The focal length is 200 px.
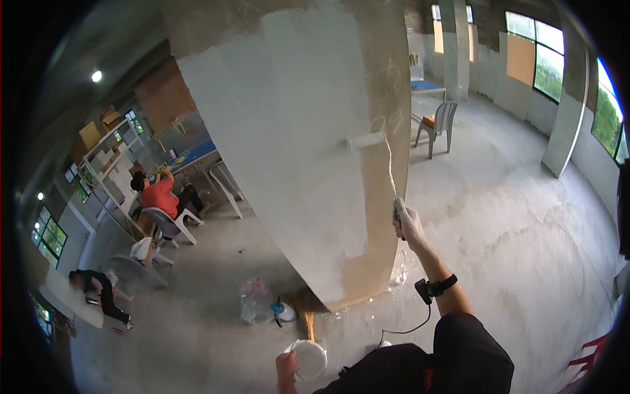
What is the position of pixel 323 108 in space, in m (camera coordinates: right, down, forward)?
(-0.006, -0.228, 0.421)

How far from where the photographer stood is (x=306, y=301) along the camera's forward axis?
1593 mm

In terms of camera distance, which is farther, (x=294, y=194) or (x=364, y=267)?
(x=364, y=267)

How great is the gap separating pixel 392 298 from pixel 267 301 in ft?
3.377

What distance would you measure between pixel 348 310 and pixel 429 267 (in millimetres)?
1262

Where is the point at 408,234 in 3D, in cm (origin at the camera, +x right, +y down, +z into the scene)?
(19.8, 6.2, 45.4)

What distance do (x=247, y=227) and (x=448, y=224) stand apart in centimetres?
226.5

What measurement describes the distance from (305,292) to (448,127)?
8.830 feet

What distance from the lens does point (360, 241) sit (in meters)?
0.821

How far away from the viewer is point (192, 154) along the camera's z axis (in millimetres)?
2250

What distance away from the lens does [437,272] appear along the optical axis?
0.407m

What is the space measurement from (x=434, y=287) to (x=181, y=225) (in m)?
2.679

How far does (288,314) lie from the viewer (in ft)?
4.469

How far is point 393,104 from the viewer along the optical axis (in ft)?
1.450

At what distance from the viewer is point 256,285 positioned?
1589 mm

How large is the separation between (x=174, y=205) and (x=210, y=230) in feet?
1.994

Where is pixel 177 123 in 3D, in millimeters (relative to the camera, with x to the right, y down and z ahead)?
(-2189, -1249, 2169)

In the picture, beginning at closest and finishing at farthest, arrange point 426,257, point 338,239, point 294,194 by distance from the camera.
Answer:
point 426,257 → point 294,194 → point 338,239

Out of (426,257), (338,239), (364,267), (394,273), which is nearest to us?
(426,257)

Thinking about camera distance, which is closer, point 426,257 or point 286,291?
point 426,257

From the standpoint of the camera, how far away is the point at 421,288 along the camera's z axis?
45.6 cm

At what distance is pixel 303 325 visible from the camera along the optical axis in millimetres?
1423
